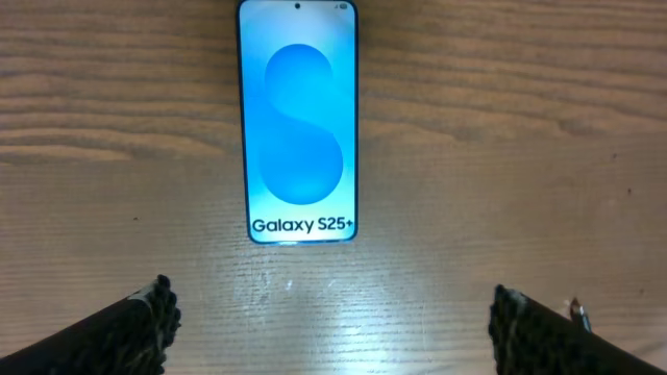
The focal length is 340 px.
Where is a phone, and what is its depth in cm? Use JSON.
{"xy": [297, 35], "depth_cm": 20.8}
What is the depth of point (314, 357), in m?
0.259
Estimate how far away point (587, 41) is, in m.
0.237
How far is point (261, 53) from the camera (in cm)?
20.8
